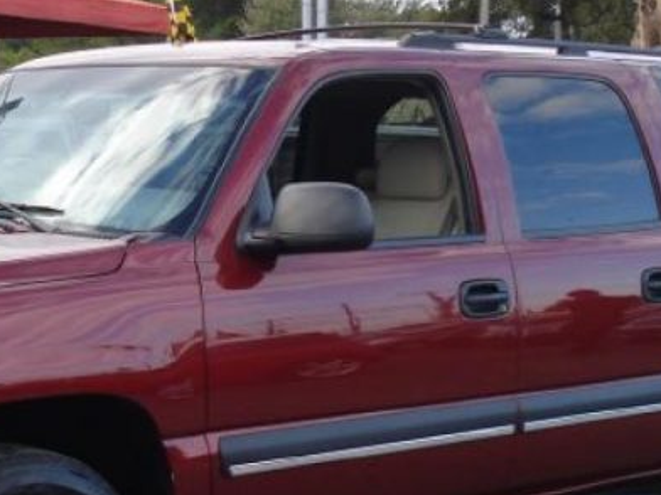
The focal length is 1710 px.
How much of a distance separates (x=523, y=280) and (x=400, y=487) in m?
0.81

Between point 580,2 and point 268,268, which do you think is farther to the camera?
point 580,2

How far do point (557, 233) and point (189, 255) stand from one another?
1.54 meters

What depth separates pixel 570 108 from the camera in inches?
236

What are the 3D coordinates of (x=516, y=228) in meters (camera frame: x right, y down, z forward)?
(0.60, -0.06, 5.56)

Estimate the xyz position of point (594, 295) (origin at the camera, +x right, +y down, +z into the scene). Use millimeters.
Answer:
(865, 161, 5703)

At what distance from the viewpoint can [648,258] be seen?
5952mm

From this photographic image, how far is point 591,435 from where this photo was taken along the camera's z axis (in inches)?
226

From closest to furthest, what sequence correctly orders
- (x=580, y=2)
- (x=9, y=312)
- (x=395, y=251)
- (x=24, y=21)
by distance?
(x=9, y=312) < (x=395, y=251) < (x=24, y=21) < (x=580, y=2)

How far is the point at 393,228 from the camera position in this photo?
5.56 metres

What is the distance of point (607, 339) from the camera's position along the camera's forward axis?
575 cm

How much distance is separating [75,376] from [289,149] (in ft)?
5.39

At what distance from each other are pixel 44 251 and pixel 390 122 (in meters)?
1.65

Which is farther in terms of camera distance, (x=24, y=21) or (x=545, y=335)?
(x=24, y=21)

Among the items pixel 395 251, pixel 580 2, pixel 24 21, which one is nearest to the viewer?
pixel 395 251

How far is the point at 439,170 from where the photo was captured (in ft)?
18.5

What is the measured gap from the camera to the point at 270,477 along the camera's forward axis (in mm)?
4766

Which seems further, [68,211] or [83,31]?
[83,31]

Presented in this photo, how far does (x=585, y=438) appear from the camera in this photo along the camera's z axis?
572 cm

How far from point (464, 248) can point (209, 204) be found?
0.97m

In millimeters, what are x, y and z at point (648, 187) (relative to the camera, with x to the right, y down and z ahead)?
(1114, -207, 6140)

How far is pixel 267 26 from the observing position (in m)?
49.3

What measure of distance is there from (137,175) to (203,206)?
1.04ft
